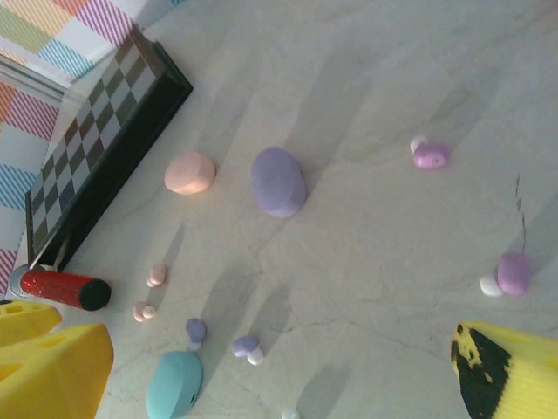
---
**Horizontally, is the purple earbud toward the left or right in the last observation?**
right

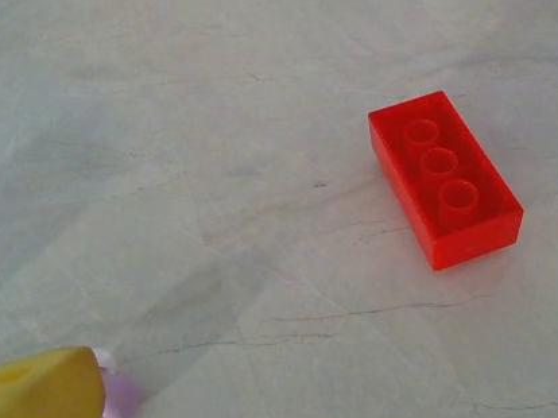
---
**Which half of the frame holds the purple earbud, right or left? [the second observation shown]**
left

